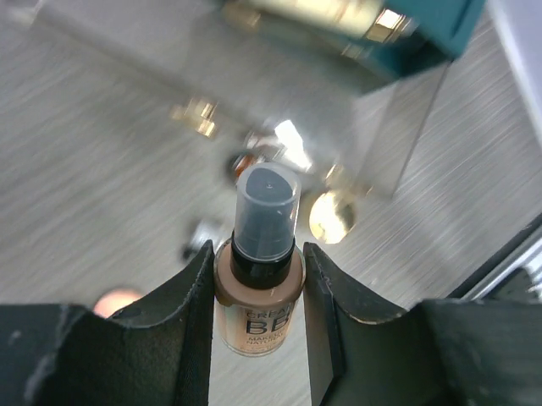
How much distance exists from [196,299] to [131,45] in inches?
13.30

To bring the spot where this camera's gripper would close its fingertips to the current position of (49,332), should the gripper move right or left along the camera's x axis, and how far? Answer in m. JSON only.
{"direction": "left", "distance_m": 0.019}

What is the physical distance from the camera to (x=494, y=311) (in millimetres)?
34

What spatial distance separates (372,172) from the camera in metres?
0.430

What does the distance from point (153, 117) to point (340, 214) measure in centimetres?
22.5

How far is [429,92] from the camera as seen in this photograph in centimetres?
44.6

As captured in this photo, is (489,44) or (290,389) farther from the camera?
(489,44)

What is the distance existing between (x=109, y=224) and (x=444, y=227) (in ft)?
1.424

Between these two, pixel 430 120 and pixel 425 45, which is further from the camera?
pixel 430 120

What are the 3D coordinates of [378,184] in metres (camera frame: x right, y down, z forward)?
(0.139, -0.026, 0.434)

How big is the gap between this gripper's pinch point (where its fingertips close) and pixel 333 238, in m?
0.230

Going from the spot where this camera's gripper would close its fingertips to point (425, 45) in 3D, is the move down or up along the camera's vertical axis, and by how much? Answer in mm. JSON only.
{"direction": "up", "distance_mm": 156}

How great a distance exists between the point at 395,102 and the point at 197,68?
25.2 cm

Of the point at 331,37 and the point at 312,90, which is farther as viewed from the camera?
the point at 312,90

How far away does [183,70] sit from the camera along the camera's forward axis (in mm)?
354

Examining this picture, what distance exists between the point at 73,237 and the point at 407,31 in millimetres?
368

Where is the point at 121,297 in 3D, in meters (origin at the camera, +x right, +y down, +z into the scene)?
(-0.160, 0.098, 0.351)

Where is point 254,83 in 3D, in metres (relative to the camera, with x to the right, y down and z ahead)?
(-0.020, -0.138, 0.377)

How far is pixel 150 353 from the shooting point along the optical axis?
0.171 feet

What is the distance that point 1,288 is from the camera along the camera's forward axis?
0.323 m

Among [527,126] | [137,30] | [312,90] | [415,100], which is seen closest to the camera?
[137,30]

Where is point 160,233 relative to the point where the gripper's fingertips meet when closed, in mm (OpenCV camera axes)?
(-118, 13, 212)

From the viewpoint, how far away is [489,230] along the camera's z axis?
49.7 centimetres

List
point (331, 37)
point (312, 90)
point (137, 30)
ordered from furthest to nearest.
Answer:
point (312, 90) → point (137, 30) → point (331, 37)

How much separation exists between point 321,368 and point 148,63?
0.348 metres

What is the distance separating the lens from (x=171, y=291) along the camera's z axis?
0.089 meters

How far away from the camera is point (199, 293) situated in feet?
0.303
